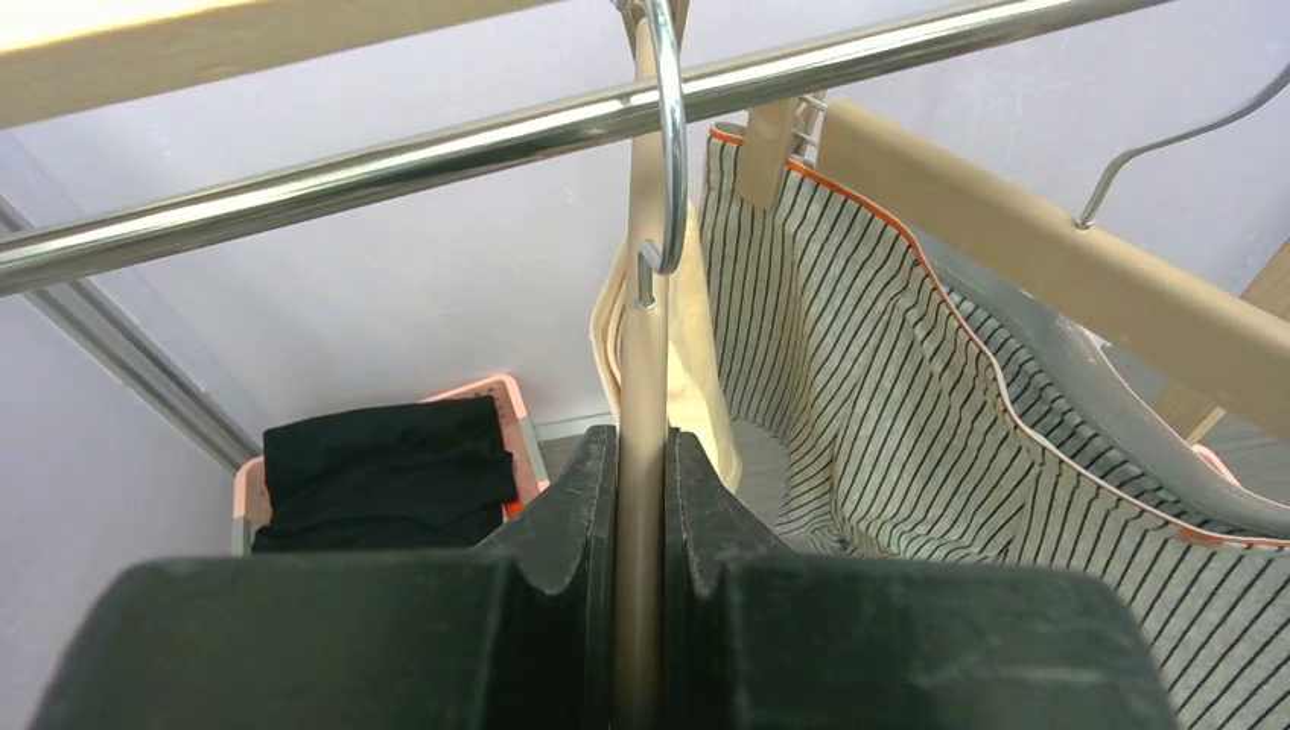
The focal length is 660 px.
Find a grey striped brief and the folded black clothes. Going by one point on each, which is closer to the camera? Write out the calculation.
Grey striped brief: pixel (913, 411), depth ≈ 28.7 cm
Folded black clothes: pixel (388, 464), depth ≈ 66.4 cm
Depths: 28.7 < 66.4
Answer: grey striped brief
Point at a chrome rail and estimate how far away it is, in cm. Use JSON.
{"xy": [381, 158], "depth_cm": 12.0}
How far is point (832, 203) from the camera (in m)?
0.260
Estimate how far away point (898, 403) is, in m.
0.291
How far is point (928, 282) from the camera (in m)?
0.253
